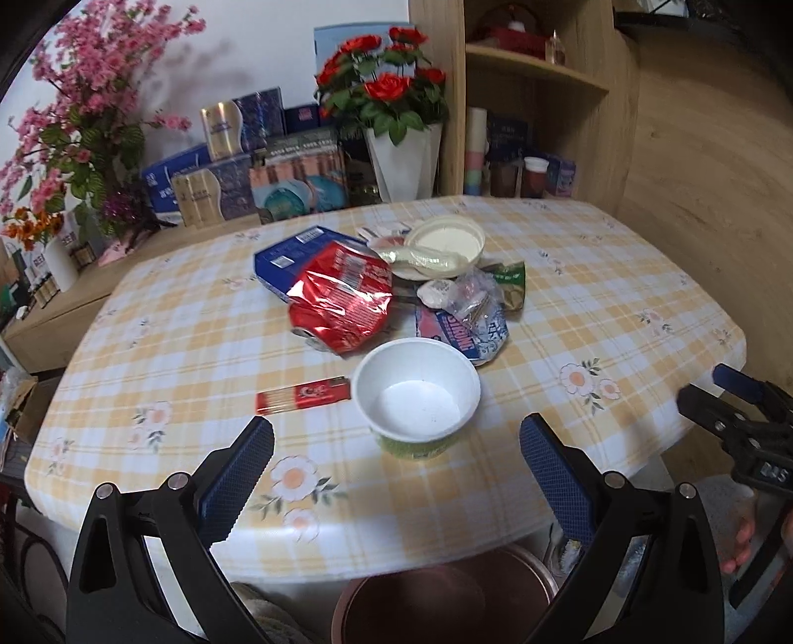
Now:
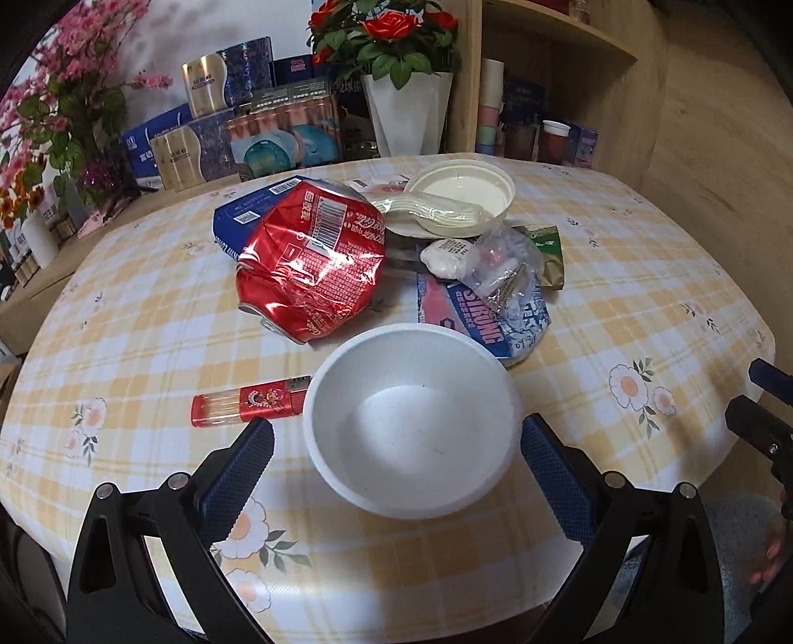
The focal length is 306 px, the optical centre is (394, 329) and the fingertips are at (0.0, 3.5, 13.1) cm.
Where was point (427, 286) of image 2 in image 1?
[422, 313]
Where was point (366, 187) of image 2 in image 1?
[375, 239]
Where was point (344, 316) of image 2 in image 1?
[367, 335]
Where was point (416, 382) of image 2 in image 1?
[418, 378]
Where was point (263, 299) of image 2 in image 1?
[311, 324]
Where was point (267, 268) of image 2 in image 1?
[310, 303]
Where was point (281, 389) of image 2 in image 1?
[325, 385]
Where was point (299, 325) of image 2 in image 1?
[337, 342]
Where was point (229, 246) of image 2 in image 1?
[272, 285]
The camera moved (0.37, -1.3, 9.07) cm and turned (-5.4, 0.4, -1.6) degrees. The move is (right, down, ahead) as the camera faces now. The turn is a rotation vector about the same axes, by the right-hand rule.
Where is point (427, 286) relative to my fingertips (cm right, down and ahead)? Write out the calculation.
Same point in image 1: (422, 313)
Lens distortion: small
Without the rotation = (422, 313) rotated by (5.4, -0.4, 1.6) degrees = (421, 285)
Parallax in x = 421 - 427 = -6 px, too small to triangulate
Depth by eye: about 20.2 cm
Right of the camera = (x - centre x) * depth / focal length = (427 - 394) * 20.2 / 306 = 2.2 cm
Down from the camera = (y - centre y) * depth / focal length = (286 - 329) * 20.2 / 306 = -2.8 cm
From the fingertips = (right, down, depth) - fingertips = (2.2, -2.8, 20.2) - (0.0, 3.5, 13.1) = (2.2, -6.3, 7.1) cm
Would closing now pinch that exact spot? no
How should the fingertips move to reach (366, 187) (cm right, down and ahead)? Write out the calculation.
Same point in image 1: (375, 239)
Lens distortion: too large to triangulate
Depth by eye: about 27.4 cm
Right of the camera: about -2.7 cm
Down from the camera: about -13.7 cm
From the fingertips = (right, down, depth) - fingertips = (-2.7, -13.7, 27.4) - (0.0, 3.5, 13.1) = (-2.7, -17.2, 14.3) cm
Would closing now pinch that exact spot? no
